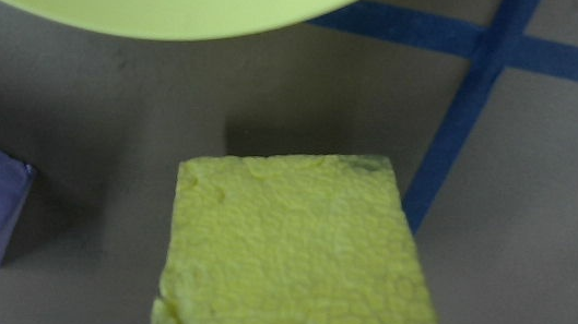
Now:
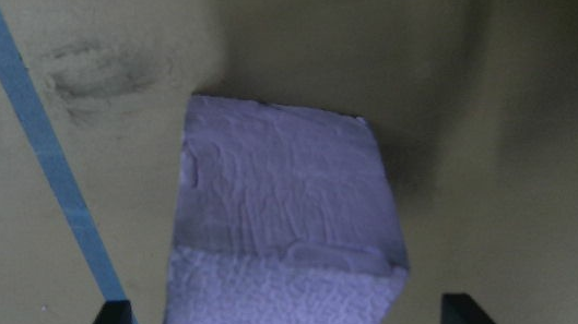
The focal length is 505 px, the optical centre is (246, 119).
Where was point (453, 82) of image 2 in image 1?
[119, 158]
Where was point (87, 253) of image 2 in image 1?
out of view
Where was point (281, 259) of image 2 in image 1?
out of view
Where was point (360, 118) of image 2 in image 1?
[29, 166]
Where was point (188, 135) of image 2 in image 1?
out of view
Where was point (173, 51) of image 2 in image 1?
out of view
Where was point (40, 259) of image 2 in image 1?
out of view
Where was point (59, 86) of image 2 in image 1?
out of view
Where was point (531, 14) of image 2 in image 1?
[187, 120]
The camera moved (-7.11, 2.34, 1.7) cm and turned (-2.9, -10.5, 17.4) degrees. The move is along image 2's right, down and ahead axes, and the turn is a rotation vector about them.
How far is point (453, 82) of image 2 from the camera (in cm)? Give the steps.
Same point in image 1: (119, 158)
Lens distortion: small
With the camera's turn undone = (119, 158) rotated by (2.9, 10.5, -17.4) degrees = (226, 153)
Parallax in x = 226 - 453 = -227 px
Pixels from centre = 226 - 246 = -20 px
Depth = (focal length * move right - pixels from centre * move ahead) / parallax = (505 * (-7.11) - (-20) * 1.7) / (-227) = (-3590.55 - (-34)) / (-227) = -3556.55 / (-227) = 15.7 cm
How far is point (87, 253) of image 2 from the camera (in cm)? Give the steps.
Same point in image 1: out of view, so can't triangulate
Depth by eye: about 20.7 cm
